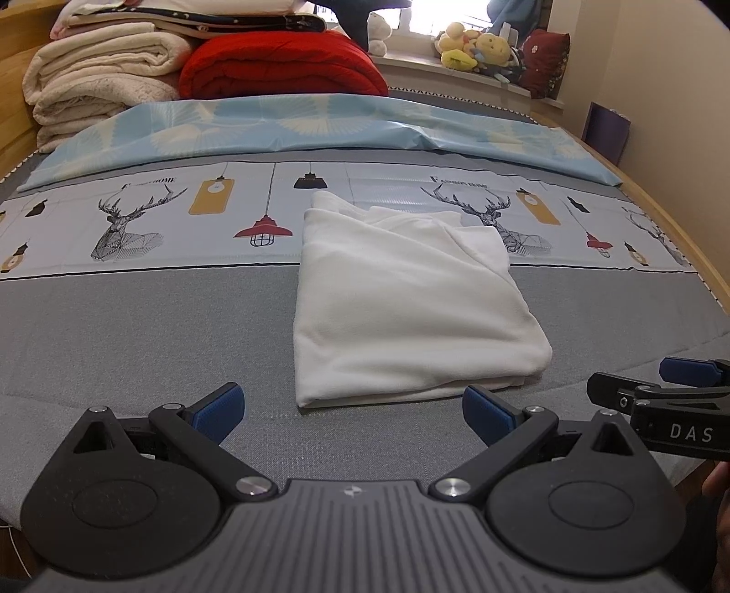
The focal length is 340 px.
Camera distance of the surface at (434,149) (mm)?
Somewhere near 718 millimeters.
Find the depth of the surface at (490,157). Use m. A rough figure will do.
0.73 meters, roughly.
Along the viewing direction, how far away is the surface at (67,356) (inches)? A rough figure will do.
11 inches.
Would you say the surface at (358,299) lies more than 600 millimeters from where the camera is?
nope
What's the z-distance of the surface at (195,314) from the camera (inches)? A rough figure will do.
The camera is 13 inches from the surface at (195,314).
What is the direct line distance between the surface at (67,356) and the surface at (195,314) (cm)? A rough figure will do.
About 16 centimeters, straight-line.
